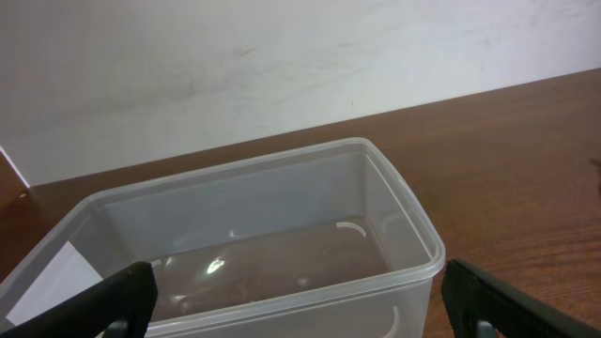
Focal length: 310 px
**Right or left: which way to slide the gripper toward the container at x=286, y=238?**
Left

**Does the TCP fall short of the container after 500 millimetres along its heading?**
No

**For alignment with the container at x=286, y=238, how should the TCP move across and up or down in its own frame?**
Left 17 millimetres, down 160 millimetres

